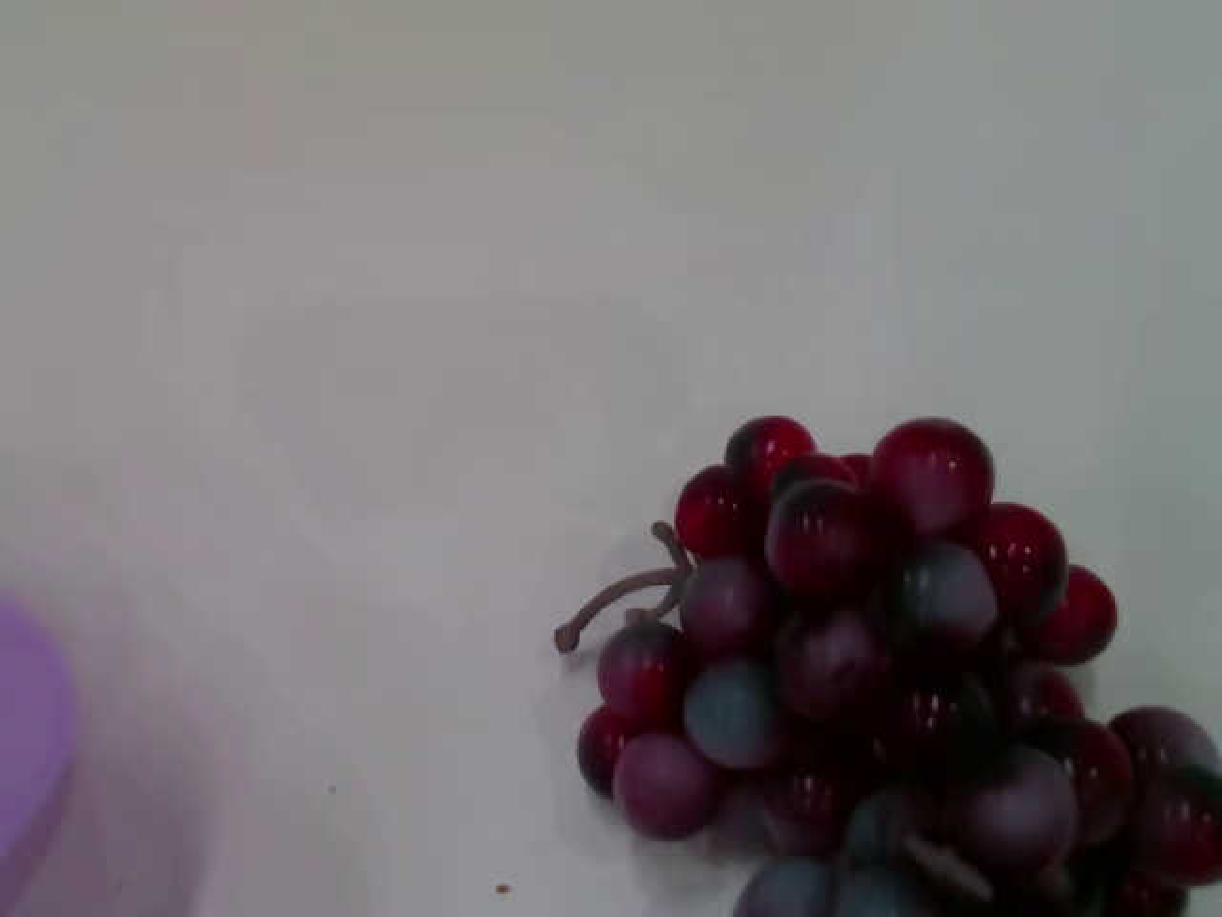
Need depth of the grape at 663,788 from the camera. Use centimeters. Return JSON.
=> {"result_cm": 18.5}
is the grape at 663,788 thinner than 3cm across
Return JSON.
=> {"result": true}
